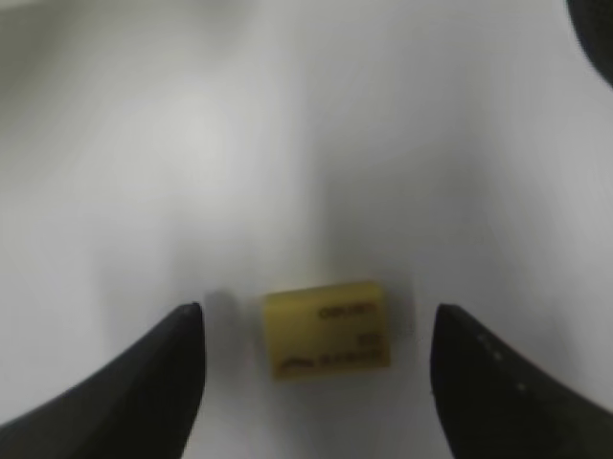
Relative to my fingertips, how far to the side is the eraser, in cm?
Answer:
right by 0.3 centimetres
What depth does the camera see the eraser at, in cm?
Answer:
about 12.3 centimetres
